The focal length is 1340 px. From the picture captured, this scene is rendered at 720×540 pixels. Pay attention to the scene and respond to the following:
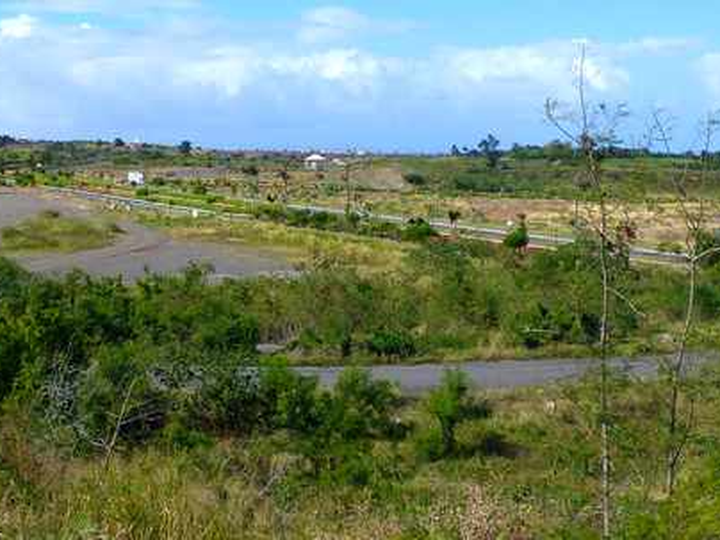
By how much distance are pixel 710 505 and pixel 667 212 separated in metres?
6.88

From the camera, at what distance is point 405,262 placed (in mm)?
45249

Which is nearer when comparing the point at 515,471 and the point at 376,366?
the point at 515,471

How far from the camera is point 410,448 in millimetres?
21845

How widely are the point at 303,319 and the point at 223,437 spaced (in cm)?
1218

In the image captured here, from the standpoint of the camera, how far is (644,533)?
6.34 m

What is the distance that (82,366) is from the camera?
63.5 ft

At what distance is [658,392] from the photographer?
13013 millimetres

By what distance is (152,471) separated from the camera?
8958 millimetres

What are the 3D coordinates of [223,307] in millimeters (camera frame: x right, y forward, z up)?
(-3022, 29628, -831)

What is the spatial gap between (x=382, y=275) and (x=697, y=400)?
27.5 meters

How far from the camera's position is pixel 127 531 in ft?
21.4

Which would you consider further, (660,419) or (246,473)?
(246,473)

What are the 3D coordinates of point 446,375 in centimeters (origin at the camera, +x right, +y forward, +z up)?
(160, 2548, -197)

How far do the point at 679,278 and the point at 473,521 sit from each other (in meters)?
30.4

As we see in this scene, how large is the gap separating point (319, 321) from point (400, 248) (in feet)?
68.4

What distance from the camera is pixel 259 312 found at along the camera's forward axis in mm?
33545

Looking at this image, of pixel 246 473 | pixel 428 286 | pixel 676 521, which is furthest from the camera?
pixel 428 286

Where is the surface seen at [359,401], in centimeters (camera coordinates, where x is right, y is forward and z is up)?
(-2, 2215, -217)

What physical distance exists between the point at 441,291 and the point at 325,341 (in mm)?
5426

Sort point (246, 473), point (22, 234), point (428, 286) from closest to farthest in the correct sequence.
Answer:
point (246, 473) < point (428, 286) < point (22, 234)

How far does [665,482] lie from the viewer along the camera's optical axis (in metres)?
11.7

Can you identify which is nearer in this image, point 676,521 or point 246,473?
point 676,521
